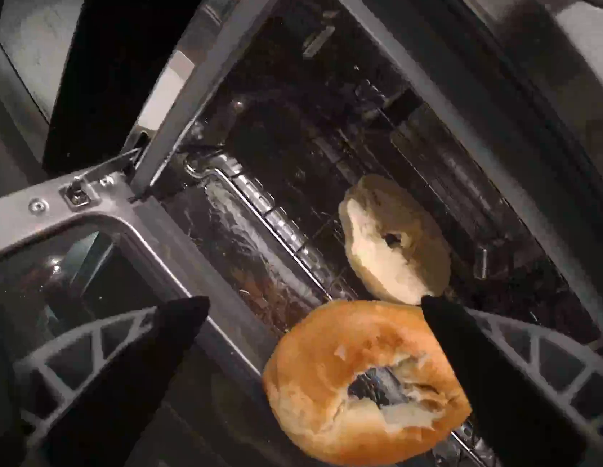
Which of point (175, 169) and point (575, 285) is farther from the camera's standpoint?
point (175, 169)

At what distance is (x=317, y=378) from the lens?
16.9 cm

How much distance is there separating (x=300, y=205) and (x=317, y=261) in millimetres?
62

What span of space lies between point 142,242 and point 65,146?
94 millimetres

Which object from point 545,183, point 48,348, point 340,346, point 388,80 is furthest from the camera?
point 388,80

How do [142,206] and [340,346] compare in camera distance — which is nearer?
[340,346]

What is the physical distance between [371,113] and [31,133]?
0.342 m

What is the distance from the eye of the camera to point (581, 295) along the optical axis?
121 millimetres

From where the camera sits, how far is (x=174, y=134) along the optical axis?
17.6 centimetres

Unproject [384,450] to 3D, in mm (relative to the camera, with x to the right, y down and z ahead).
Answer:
(42, 111, 173)

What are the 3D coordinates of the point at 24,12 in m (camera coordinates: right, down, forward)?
(-0.161, -0.125, 0.165)

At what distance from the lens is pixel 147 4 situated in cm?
15.4

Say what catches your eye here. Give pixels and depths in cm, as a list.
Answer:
- open oven [434,25]: 10.3 cm
- rack [283,224]: 26.8 cm

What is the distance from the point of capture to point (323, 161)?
372mm

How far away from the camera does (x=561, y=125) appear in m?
0.092

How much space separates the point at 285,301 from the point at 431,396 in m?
0.123

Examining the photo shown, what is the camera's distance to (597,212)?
0.336ft

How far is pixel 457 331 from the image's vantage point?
0.092 m
